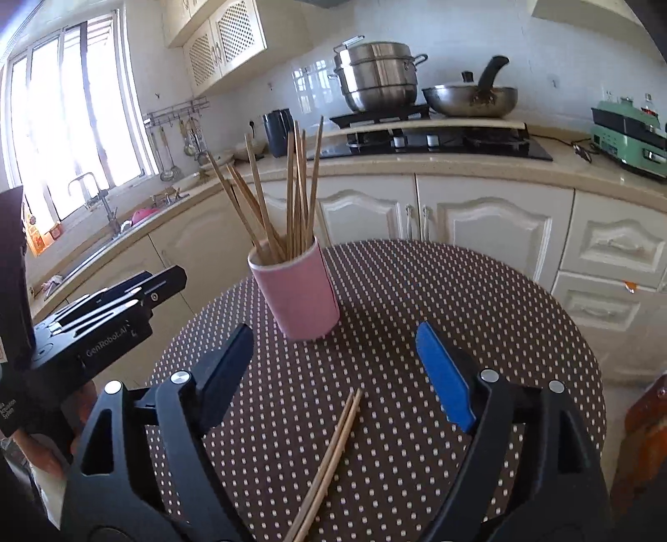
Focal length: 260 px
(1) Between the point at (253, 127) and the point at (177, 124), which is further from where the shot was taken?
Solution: That would be the point at (253, 127).
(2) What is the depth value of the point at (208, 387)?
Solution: 71 millimetres or so.
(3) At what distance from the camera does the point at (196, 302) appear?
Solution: Its depth is about 986 millimetres.
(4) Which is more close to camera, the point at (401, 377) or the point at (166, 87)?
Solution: The point at (401, 377) is closest.
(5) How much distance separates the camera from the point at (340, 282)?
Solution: Roughly 382 millimetres from the viewpoint.
